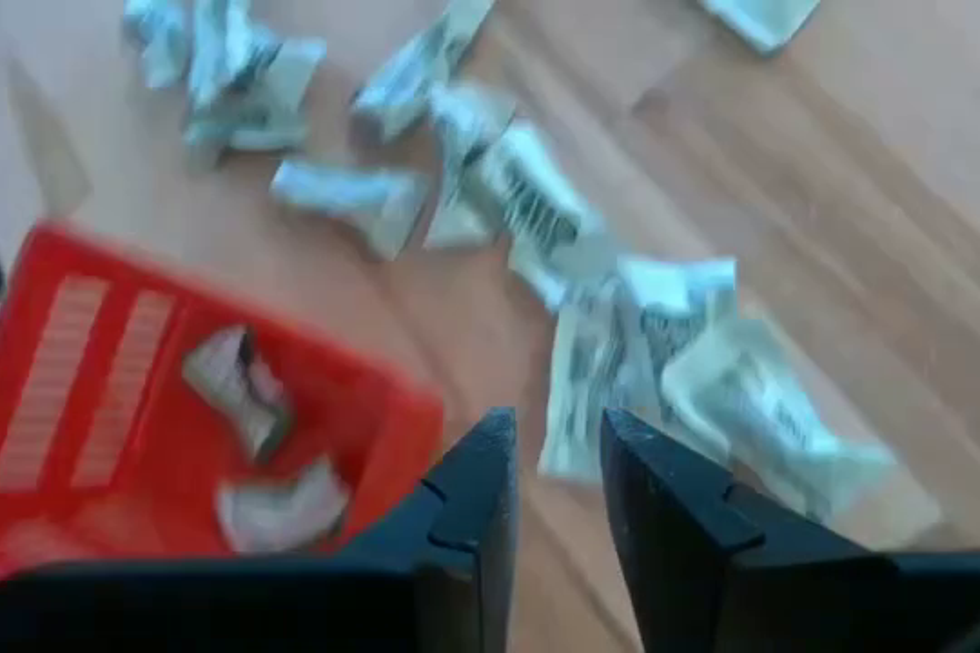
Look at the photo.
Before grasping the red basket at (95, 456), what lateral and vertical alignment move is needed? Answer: 17.7 cm to the left, 7.4 cm down.
